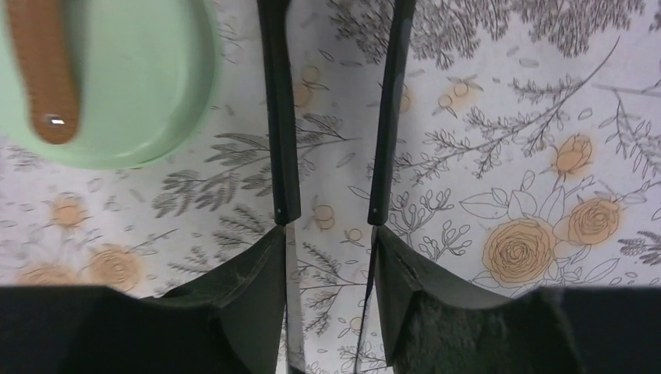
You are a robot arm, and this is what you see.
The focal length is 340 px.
**Question:** What's the spacing between the jaw tips and the brown stitched strap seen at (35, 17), in cm? Leave out the unit.
**Answer:** 13.2

